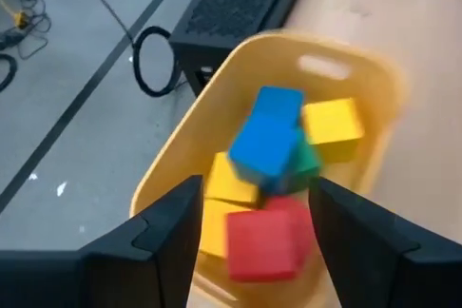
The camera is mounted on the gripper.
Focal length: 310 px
The horizontal and vertical correction to target the red block at column 262, row 254 is 0.003 metres to the right and 0.034 metres down.
In tool coordinates, the vertical delta from the gripper's pointing axis to the blue block at column 279, row 100 is 0.012 metres up.
The end effector reaches the yellow cube at column 330, row 118 with its fingertips after moving 0.050 metres to the right, 0.004 metres up and 0.082 metres forward.
The in-plane displacement between the gripper axis and the bin at column 305, row 64 amounts to 0.038 metres to the right and 0.033 metres up.
Along the tool axis, the blue block at column 279, row 100 sits beyond the tool tip by 0.097 metres.
The approach depth from the fingertips to the red block at column 262, row 254 is about 0.009 metres.
